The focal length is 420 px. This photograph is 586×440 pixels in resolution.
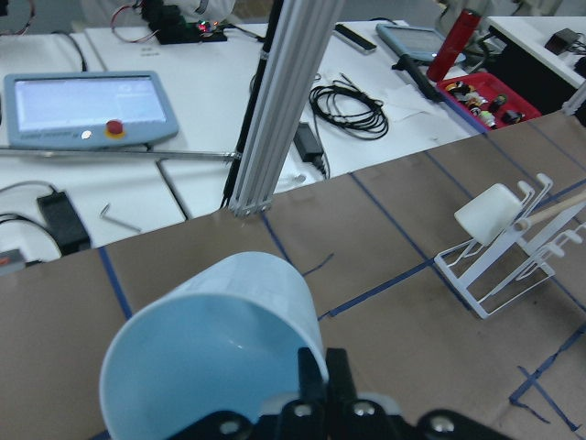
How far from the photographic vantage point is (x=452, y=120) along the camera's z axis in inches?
50.28

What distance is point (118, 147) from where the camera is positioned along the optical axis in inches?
31.62

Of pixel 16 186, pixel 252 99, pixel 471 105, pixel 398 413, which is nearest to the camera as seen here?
pixel 398 413

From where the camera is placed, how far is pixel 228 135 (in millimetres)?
943

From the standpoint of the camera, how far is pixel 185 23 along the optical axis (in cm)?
113.6

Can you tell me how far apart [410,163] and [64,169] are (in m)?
0.693

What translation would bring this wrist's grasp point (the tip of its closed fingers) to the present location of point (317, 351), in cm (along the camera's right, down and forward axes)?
(-0.5, -1.4, -1.8)

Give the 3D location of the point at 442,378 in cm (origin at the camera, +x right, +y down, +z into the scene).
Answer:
(21.4, 22.7, 61.6)

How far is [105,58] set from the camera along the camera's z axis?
3.267 ft

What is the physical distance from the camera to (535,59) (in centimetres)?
193.5

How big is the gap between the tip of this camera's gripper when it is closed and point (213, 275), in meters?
0.059

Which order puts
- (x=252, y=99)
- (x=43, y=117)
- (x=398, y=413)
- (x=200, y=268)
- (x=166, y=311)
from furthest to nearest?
(x=43, y=117)
(x=200, y=268)
(x=252, y=99)
(x=166, y=311)
(x=398, y=413)

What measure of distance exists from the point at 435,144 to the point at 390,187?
1.262 ft

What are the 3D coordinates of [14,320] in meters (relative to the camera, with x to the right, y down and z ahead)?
(-0.332, 0.116, 0.500)

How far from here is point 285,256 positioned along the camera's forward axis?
0.675 metres

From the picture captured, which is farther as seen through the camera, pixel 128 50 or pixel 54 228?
pixel 128 50

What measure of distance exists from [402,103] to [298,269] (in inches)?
31.16

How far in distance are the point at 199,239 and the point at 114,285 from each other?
13.8 centimetres

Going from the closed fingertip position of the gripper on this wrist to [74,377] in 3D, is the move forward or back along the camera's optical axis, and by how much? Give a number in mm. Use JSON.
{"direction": "forward", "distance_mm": 319}

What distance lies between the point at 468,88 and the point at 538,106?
0.839 meters

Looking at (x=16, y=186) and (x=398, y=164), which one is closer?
(x=16, y=186)

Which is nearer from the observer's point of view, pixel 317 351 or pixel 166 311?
pixel 317 351

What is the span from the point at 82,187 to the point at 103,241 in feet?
0.408

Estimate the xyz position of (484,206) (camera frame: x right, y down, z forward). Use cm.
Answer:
(30.4, -2.4, 68.2)

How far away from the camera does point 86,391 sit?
18.65 inches

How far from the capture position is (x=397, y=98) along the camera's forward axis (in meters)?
1.264

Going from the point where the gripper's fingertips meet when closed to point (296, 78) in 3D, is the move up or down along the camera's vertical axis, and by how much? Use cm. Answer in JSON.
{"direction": "up", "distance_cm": 23.5}
